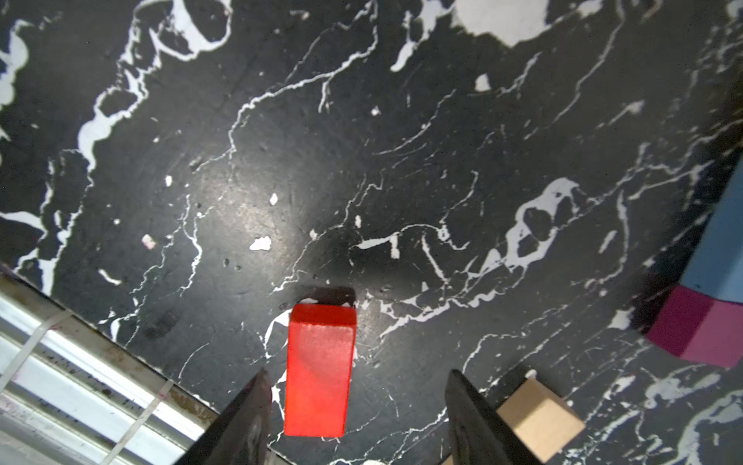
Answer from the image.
The red block at [321, 325] lies at roughly 4.4 inches from the camera.
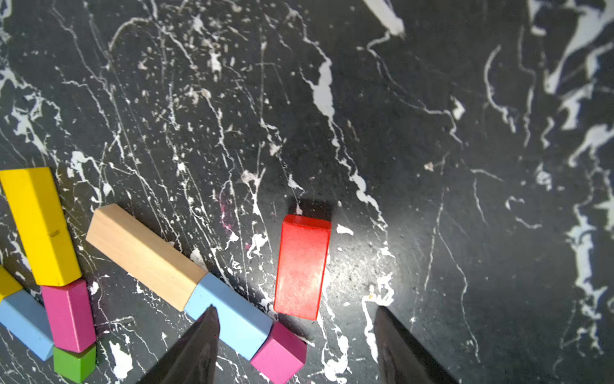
The red block at [305, 232] lies at roughly 5.0 inches from the camera.
